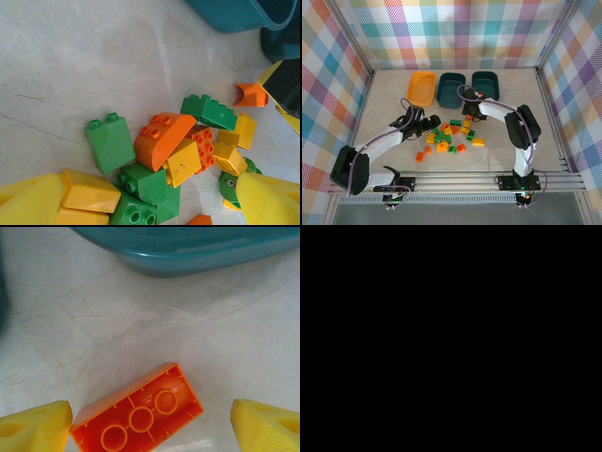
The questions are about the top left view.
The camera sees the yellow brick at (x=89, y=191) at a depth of 0.12 meters.
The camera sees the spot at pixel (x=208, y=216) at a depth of 0.24 meters.
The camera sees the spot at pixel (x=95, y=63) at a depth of 0.15 meters.
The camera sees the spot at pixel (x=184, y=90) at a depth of 0.21 meters.
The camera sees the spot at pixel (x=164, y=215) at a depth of 0.19 meters.
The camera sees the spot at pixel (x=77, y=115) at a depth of 0.15 meters.
